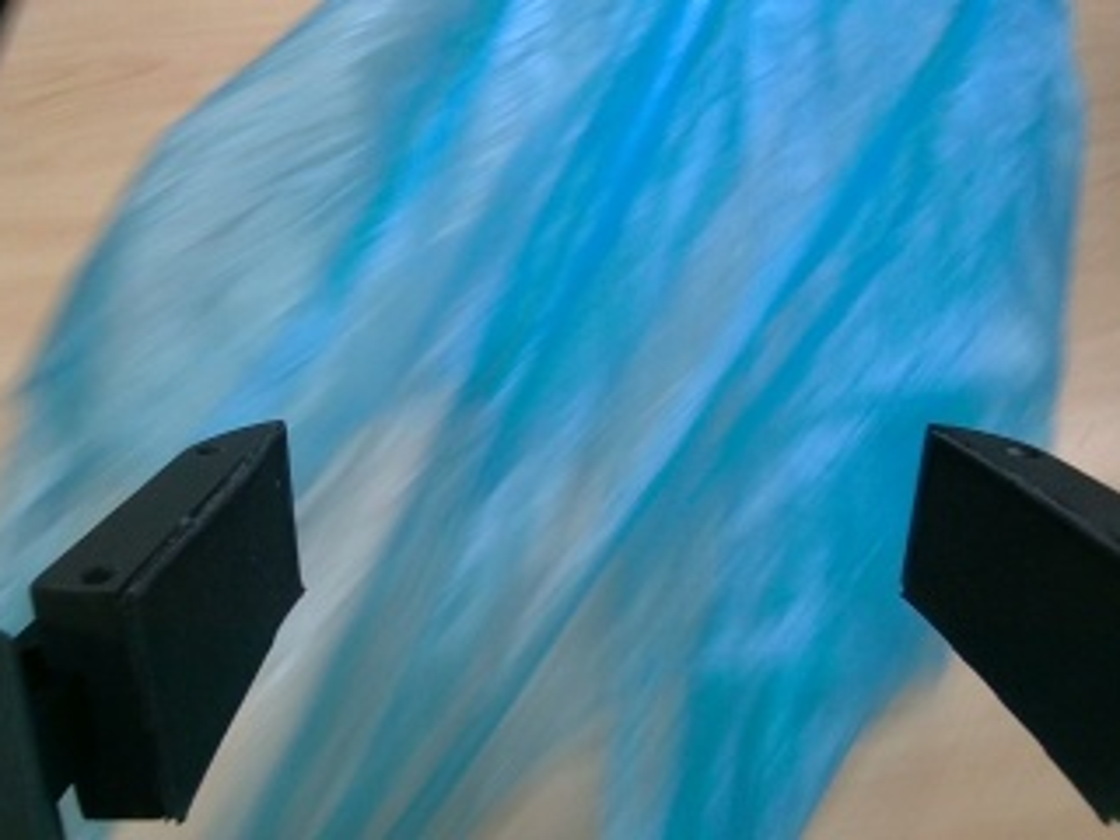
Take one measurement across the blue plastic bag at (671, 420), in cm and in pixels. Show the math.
Physical size ≈ 24.4 cm
Opposite edges: (19, 420), (1051, 420)
Size in pixels = 1051 - 19 = 1032 px
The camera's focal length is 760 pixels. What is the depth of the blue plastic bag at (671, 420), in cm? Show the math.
Depth = focal length * physical size / size in pixels = 760 * 24.4 / 1032 = 18.0 cm
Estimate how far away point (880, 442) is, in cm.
17.4
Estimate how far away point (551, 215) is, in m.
0.21
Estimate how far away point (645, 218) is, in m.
0.21
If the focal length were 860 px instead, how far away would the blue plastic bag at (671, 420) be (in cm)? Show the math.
Depth = focal length * physical size / size in pixels = 860 * 24.4 / 1032 = 20.3 cm
